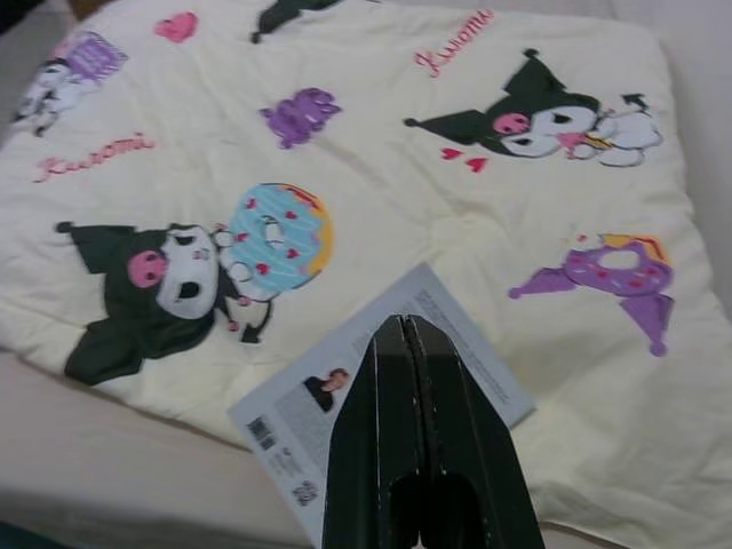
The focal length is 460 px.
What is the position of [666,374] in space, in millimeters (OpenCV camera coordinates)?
(219, 73, 347)

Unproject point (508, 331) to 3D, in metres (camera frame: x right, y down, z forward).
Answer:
(0.115, 0.046, 0.384)

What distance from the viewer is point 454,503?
0.224 ft

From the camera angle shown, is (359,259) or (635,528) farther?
(359,259)

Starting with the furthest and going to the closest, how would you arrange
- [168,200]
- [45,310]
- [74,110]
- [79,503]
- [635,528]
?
[74,110], [168,200], [45,310], [79,503], [635,528]

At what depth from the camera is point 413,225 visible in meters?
0.476

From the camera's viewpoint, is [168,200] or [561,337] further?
[168,200]

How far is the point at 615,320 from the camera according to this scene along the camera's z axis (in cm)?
36.5

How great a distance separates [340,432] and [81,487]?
42.7cm

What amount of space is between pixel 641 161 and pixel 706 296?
15.9 centimetres

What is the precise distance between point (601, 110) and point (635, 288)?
0.827ft

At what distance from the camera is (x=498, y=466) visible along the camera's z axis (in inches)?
2.75

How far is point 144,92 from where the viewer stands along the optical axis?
2.071 ft

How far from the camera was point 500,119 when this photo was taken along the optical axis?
55.1cm

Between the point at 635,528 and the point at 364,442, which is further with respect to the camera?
the point at 635,528

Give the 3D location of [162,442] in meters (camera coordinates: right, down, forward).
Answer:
(-0.176, 0.145, 0.409)

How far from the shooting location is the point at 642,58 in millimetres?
578

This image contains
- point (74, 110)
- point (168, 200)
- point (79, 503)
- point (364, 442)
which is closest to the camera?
point (364, 442)

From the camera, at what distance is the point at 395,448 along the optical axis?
0.228 feet

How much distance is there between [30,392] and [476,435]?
50.5cm

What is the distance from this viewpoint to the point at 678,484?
1.086 feet

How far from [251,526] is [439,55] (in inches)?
22.96

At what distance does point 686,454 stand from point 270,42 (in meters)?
0.670
